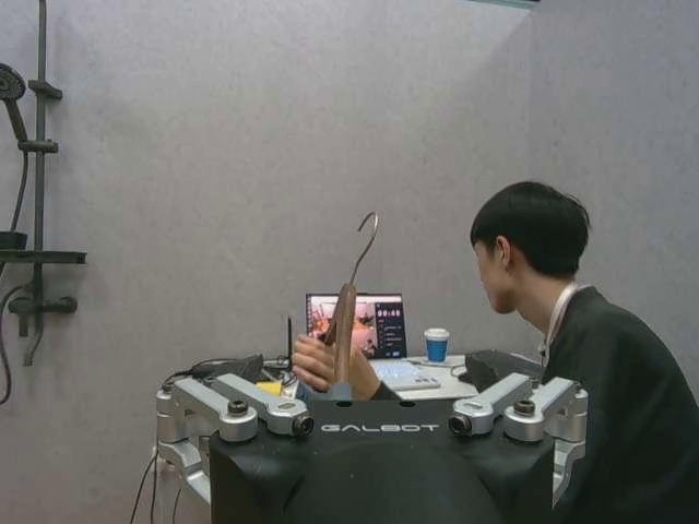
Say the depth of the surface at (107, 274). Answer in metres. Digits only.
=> 1.475
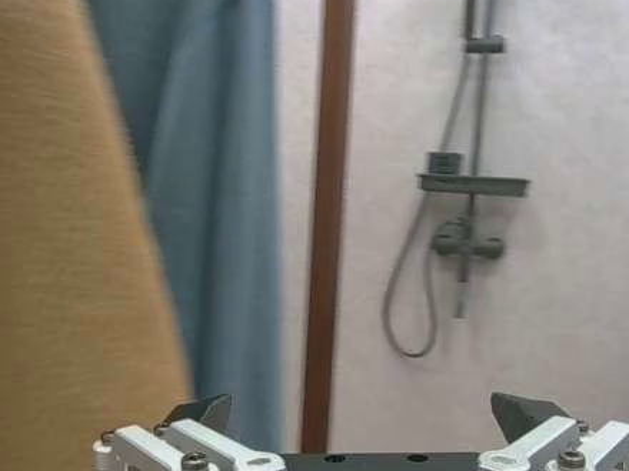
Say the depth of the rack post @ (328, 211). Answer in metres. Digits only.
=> 0.809
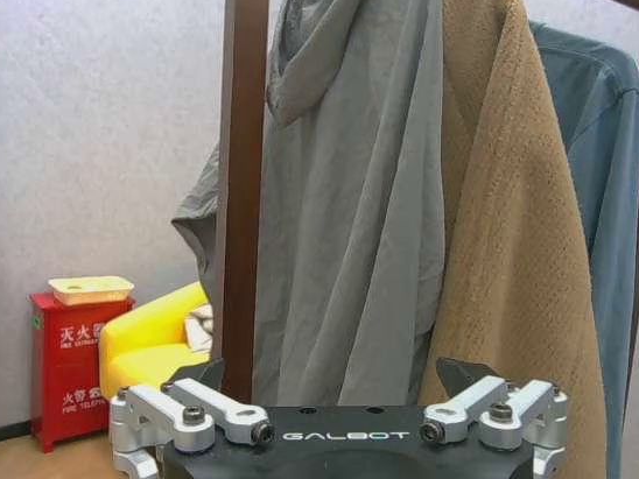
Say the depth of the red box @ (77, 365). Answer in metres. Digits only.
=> 1.625
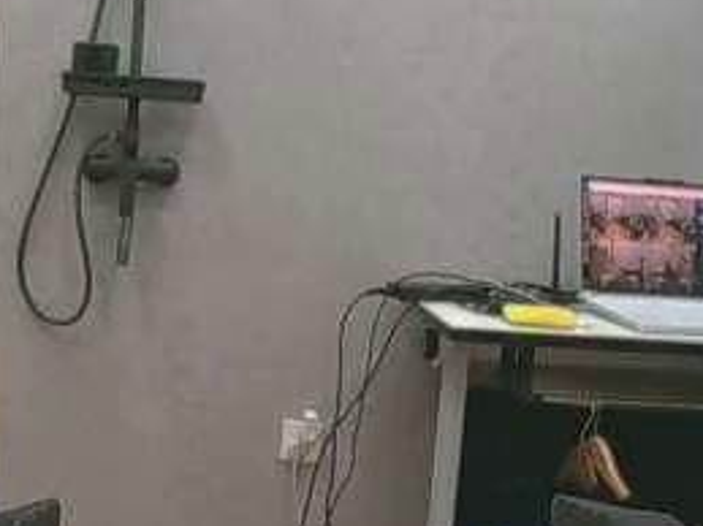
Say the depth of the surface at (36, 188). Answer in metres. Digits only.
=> 2.133
